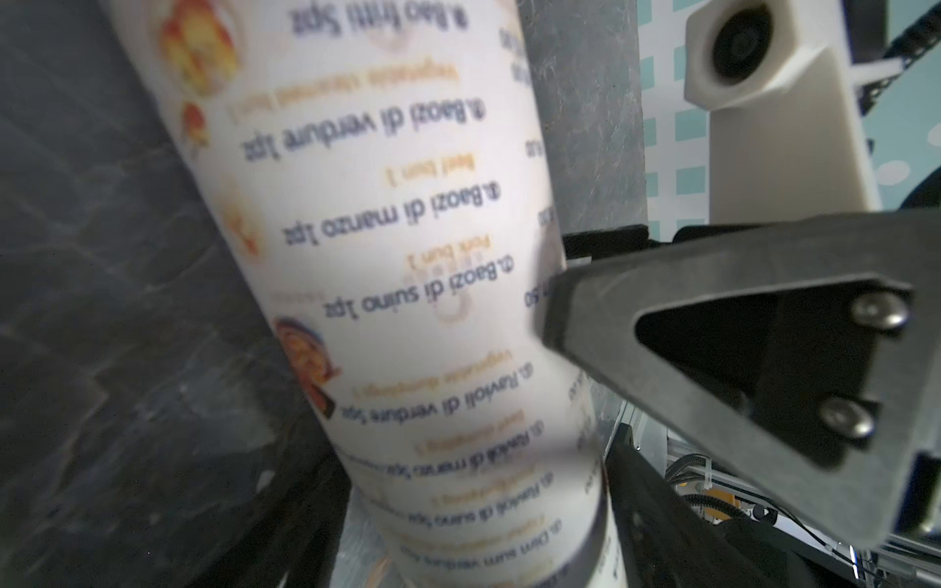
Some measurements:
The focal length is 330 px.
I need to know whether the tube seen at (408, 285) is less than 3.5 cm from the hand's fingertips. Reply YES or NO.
NO
